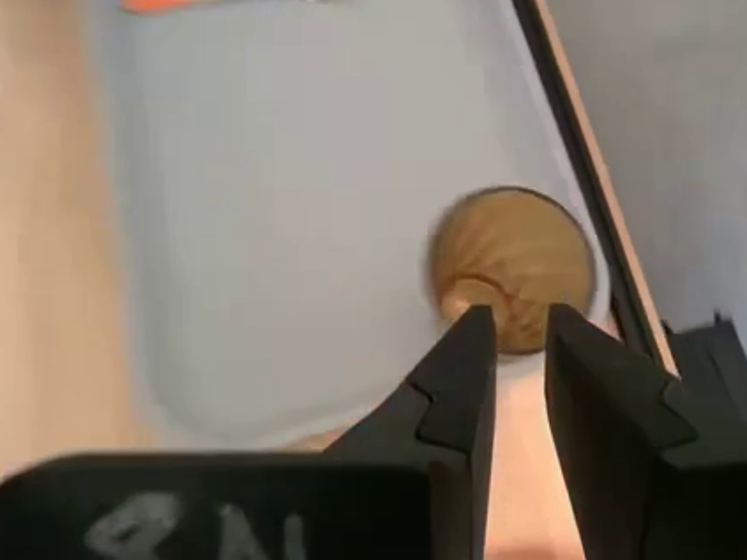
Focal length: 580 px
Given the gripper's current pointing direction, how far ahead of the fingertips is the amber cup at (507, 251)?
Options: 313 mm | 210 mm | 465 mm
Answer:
210 mm
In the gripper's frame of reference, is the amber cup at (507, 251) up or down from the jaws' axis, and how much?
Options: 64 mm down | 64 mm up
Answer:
64 mm down
